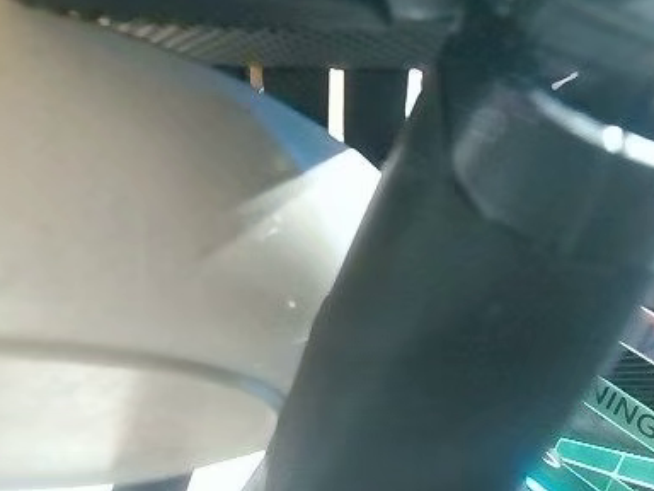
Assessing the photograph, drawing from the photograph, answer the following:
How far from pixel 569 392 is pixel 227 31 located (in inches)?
3.03

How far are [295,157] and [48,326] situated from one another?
0.128ft

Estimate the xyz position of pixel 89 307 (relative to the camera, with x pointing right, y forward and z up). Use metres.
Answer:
(-0.029, 0.066, -0.007)

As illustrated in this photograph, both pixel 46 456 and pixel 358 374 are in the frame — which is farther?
pixel 46 456

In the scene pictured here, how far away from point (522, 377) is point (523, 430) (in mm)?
11

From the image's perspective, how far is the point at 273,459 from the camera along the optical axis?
0.295 feet

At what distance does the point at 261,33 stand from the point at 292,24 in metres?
0.027

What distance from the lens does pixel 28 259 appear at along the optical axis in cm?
6.4

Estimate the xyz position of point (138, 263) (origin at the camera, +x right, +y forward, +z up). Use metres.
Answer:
(-0.024, 0.069, -0.002)

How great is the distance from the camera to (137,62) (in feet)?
0.235

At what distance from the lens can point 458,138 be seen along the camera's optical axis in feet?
0.182

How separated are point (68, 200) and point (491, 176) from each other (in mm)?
50

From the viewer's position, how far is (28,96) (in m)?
0.067

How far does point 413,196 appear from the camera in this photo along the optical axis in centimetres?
6.0

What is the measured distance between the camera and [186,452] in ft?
0.367

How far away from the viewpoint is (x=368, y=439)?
77 millimetres

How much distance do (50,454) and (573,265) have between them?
10.3 cm

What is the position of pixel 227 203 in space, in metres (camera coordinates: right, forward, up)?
(-0.014, 0.074, 0.006)

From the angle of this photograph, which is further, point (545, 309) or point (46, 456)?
point (46, 456)

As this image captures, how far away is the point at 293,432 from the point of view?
3.27 inches
